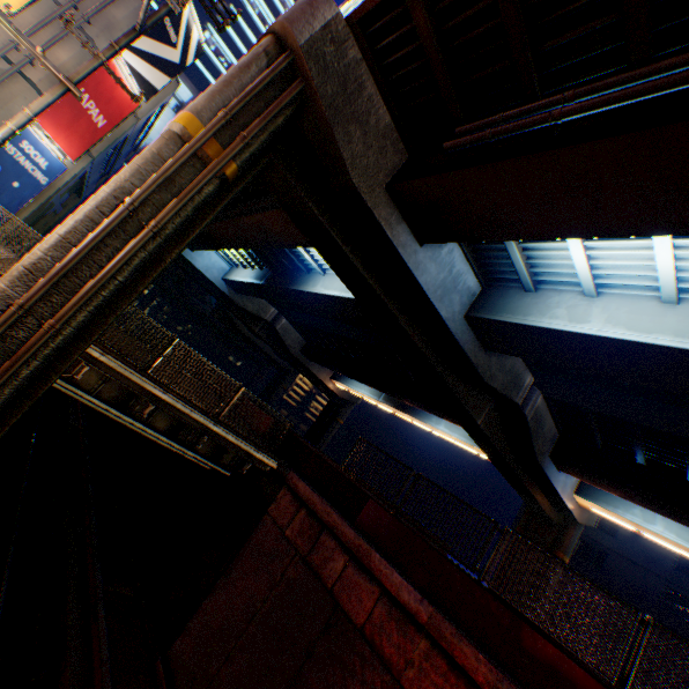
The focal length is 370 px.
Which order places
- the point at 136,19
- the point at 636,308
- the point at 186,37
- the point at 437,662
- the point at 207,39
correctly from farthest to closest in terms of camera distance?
the point at 207,39 → the point at 186,37 → the point at 136,19 → the point at 636,308 → the point at 437,662

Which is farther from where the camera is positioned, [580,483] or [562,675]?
[580,483]

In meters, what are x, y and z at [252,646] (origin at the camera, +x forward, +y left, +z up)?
(9.54, 2.32, -7.59)

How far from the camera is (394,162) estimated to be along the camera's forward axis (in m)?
9.88

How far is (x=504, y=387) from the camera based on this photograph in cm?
1547

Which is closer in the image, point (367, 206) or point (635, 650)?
point (635, 650)

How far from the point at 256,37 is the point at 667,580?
67.6 m

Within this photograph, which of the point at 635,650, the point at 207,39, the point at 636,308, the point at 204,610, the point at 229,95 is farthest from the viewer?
the point at 207,39

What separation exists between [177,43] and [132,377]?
17.6 meters

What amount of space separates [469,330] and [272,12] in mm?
52758

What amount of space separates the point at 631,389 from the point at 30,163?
25529mm

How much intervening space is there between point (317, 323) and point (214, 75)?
32.8m

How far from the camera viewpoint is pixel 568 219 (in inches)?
291

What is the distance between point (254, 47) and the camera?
8.17m

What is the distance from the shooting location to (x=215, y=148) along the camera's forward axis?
25.2 feet

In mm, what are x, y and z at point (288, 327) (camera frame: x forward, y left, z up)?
(38443, 5849, 1818)

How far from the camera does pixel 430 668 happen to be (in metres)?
7.14

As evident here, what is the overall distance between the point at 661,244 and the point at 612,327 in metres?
2.36

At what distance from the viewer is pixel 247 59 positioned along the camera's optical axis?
25.7 feet

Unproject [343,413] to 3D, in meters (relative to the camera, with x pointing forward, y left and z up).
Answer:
(45.93, 0.09, -8.40)

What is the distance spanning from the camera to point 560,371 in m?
15.4

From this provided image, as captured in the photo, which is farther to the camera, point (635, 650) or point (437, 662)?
point (437, 662)

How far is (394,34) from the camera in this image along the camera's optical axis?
27.1ft
